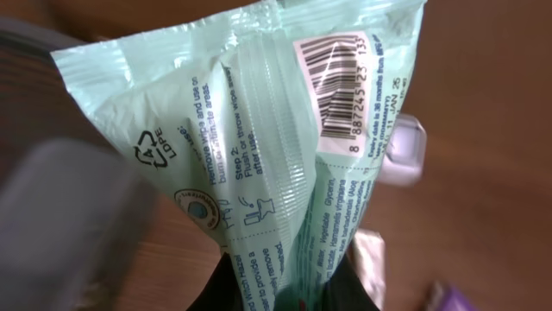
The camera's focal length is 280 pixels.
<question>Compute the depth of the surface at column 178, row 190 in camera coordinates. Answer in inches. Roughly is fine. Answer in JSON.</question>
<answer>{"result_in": 3}</answer>
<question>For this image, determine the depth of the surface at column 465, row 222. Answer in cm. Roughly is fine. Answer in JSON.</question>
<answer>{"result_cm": 62}</answer>
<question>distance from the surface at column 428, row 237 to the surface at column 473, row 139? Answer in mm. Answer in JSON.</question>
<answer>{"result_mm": 308}</answer>
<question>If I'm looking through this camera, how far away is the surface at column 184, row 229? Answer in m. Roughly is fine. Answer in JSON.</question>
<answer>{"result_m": 0.51}</answer>
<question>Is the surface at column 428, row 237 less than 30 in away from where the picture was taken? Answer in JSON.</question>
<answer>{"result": true}</answer>
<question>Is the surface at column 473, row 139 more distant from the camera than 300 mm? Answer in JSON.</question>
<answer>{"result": true}</answer>
